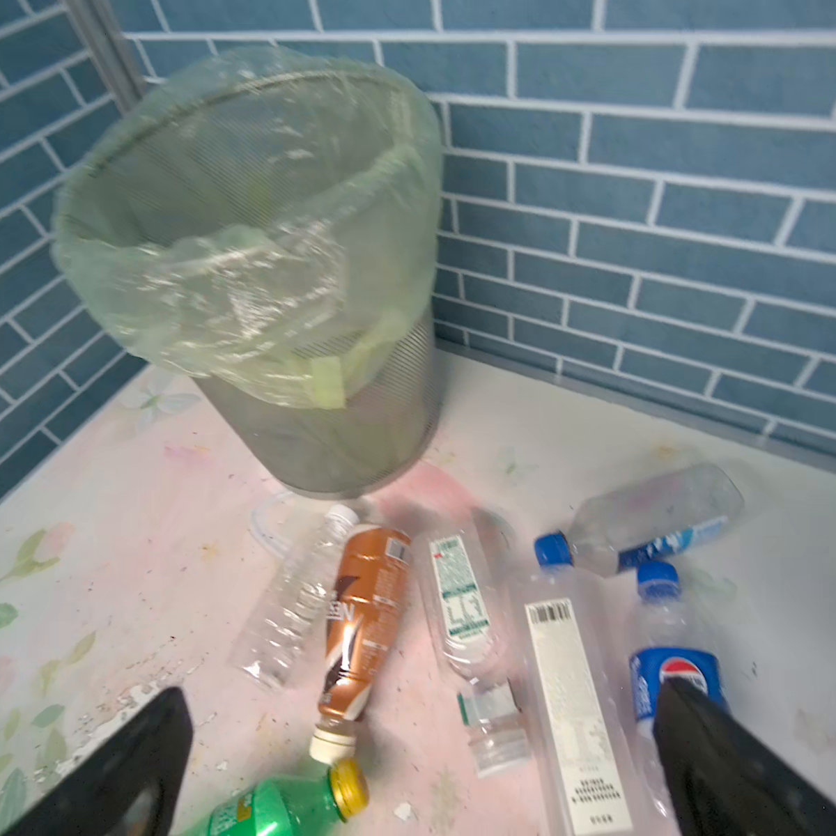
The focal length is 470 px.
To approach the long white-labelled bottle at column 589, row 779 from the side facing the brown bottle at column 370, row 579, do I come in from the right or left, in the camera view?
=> left
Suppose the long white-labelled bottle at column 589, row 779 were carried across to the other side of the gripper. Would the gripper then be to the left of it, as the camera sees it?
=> no
